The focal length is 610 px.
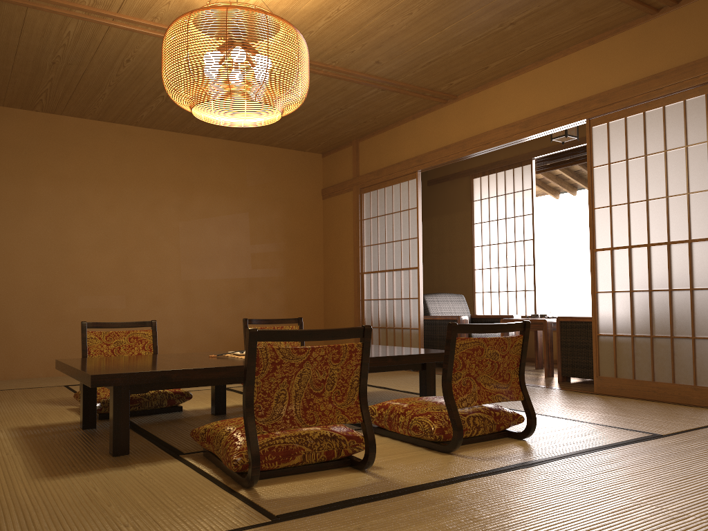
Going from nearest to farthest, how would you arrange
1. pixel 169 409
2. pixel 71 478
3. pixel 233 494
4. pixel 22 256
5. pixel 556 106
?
pixel 233 494 → pixel 71 478 → pixel 169 409 → pixel 556 106 → pixel 22 256

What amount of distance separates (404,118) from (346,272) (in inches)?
73.2

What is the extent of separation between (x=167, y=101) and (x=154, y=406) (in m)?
3.11

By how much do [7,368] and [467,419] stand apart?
463cm

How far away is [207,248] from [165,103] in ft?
5.42

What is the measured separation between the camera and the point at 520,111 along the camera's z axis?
16.0 feet

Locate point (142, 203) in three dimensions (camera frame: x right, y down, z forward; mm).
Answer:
(-2165, -760, 6282)

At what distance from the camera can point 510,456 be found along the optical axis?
2491mm

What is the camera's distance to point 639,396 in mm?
4008

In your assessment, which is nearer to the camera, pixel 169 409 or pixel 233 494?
pixel 233 494

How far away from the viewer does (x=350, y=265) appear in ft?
22.7

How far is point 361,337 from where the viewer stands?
2276 mm

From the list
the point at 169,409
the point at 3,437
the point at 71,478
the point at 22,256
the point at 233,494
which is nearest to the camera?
the point at 233,494

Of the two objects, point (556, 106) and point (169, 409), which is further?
point (556, 106)

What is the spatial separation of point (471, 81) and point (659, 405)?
2.94 meters

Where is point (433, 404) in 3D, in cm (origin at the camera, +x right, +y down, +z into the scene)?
(37, 59, 283)

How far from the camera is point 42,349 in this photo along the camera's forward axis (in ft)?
18.7

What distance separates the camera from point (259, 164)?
7.02 meters

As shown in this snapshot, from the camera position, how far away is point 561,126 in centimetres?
453

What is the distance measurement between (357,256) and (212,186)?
1.76m

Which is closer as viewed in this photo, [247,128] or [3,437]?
[3,437]

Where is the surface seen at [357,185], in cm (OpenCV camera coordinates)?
(4, -102, 681)

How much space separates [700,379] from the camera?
564 centimetres
